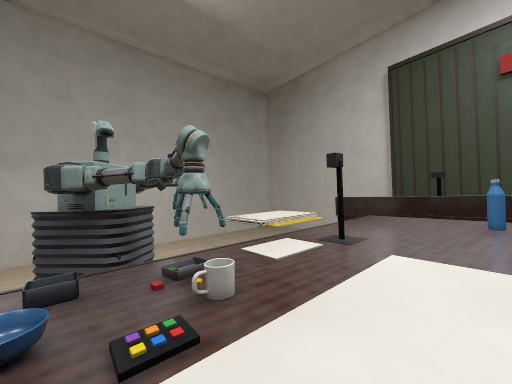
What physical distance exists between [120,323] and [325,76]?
6.240 m

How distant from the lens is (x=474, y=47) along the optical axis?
340.5 cm

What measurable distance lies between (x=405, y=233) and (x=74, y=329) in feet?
4.664

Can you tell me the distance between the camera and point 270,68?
18.661ft

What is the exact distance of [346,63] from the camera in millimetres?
5068

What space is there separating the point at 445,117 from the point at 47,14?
692.8 cm

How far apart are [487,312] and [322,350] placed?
1.004 ft

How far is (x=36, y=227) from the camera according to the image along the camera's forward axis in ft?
2.998

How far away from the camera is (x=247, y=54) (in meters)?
5.083

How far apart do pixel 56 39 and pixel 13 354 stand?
554.9cm

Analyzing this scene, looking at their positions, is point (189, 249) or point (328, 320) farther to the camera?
point (189, 249)

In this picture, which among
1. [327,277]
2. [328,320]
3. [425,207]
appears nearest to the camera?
[328,320]

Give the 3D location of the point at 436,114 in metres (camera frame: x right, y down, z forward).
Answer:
(3.061, -1.314, 3.780)

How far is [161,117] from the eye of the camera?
4998 mm

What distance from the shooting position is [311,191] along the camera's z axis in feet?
19.278

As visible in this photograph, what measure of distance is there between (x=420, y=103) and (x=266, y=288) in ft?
15.715

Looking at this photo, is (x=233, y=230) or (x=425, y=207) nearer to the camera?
(x=425, y=207)

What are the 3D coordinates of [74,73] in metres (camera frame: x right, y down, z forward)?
(-3.284, -2.144, 4.033)

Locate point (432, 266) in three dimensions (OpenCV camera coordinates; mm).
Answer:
(470, 198, 594)

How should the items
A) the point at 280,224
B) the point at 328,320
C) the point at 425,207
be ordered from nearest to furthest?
the point at 328,320 < the point at 280,224 < the point at 425,207

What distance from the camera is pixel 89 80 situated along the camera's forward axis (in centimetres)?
417.2

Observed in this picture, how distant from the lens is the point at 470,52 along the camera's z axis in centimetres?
344.7

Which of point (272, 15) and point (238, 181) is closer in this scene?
point (272, 15)
